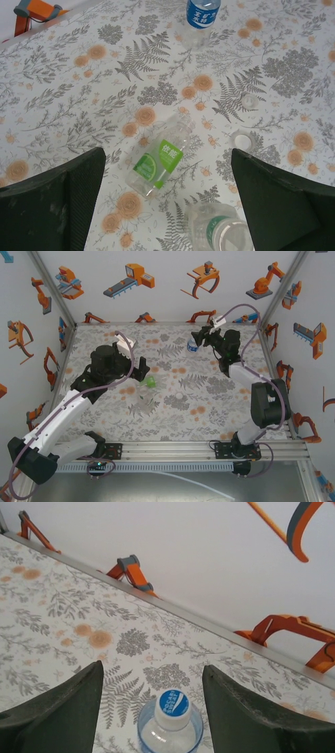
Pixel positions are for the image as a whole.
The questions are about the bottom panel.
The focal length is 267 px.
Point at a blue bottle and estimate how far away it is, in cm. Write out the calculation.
Location: (170, 740)
Opposite edges: (139, 739), (202, 733)
Span in the image = sqrt((202 - 139)^2 + (739 - 733)^2) = 63 px
Real span: about 6.0 cm
Distance from the camera = focal length * real span / span in the image = 267 * 6.0 / 63 = 25.4 cm
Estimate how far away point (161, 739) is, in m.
0.24
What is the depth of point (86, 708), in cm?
11.2
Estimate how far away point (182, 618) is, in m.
0.51
